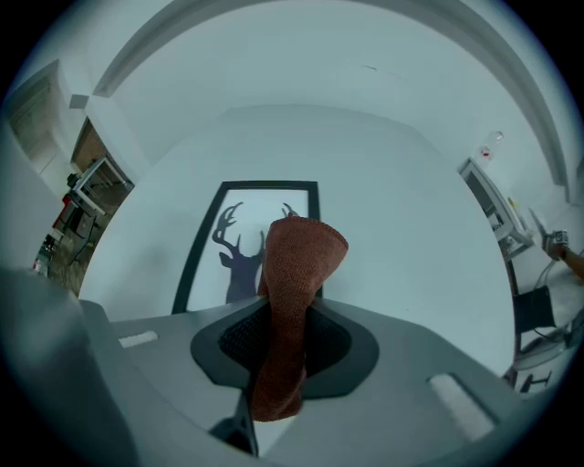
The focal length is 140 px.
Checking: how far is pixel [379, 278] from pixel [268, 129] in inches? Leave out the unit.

17.4

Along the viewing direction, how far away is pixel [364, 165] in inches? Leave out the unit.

9.4

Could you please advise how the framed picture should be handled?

Gently, holding it by the frame

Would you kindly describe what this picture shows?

A gripper holds a brown cloth above a white surface, with a black-framed picture of a stag lying beneath it.

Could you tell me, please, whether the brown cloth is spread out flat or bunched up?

Bunched up

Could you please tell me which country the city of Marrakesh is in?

Morocco

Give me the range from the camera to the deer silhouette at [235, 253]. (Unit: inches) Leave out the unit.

5.7

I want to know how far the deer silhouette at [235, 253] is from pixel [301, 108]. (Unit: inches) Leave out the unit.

27.2

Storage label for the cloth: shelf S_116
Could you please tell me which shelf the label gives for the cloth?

The label gives shelf S_116.

